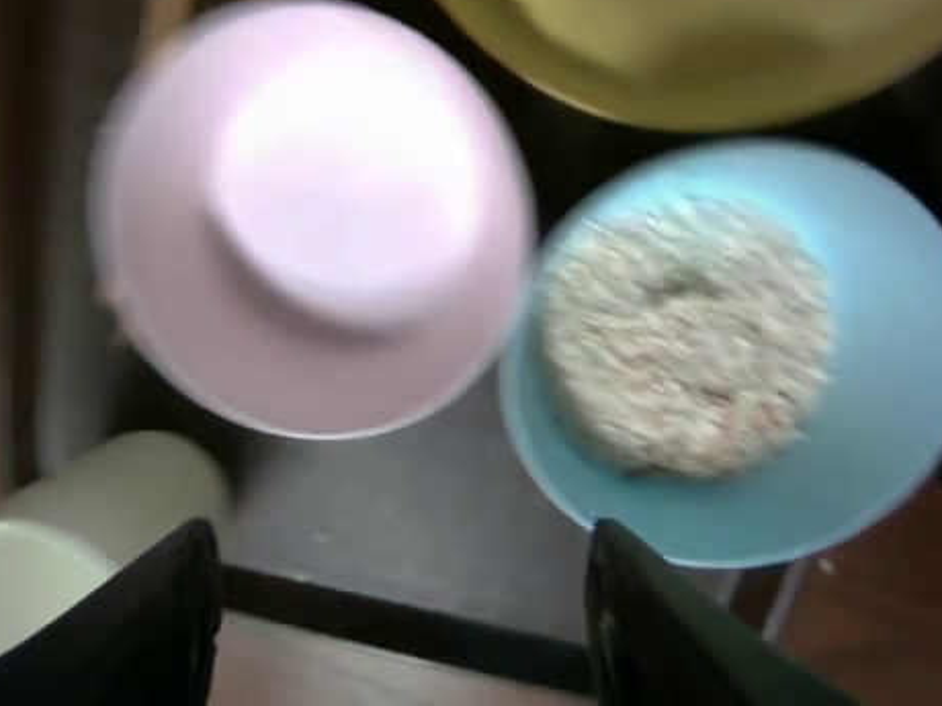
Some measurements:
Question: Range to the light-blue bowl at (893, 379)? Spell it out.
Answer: nineteen centimetres

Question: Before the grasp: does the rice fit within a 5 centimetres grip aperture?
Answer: no

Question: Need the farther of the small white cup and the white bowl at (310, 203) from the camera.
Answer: the white bowl

